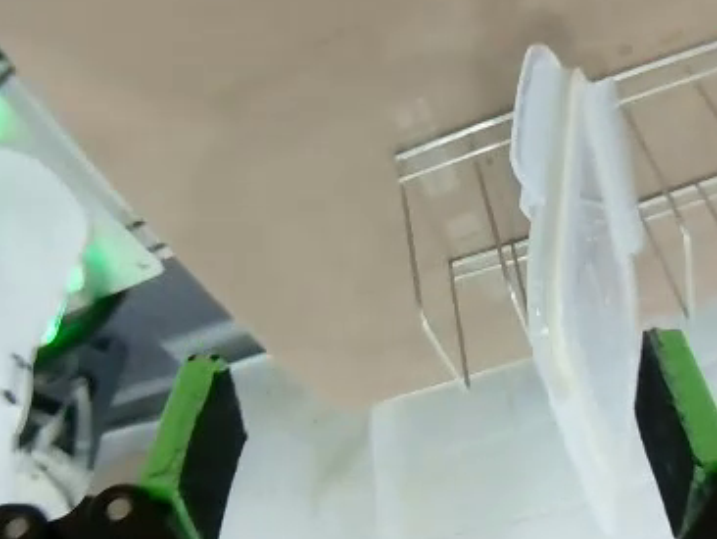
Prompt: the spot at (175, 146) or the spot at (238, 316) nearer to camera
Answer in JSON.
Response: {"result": "spot at (175, 146)"}

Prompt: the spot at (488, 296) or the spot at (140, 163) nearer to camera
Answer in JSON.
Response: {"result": "spot at (140, 163)"}

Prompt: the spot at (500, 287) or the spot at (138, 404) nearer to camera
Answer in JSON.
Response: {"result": "spot at (500, 287)"}

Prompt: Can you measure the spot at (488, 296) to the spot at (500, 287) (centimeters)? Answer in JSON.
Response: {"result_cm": 1.0}

